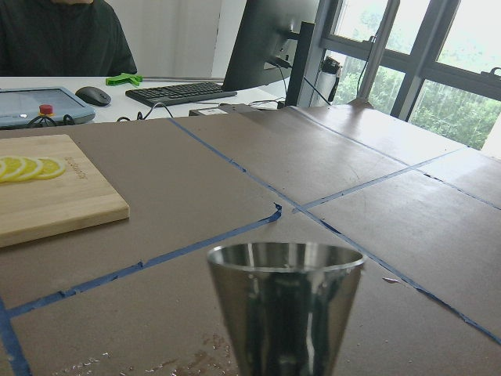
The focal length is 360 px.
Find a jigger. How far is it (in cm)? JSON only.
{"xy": [286, 294], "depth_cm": 17.9}
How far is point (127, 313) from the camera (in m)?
0.331
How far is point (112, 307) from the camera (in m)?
0.334
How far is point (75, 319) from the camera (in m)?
0.314
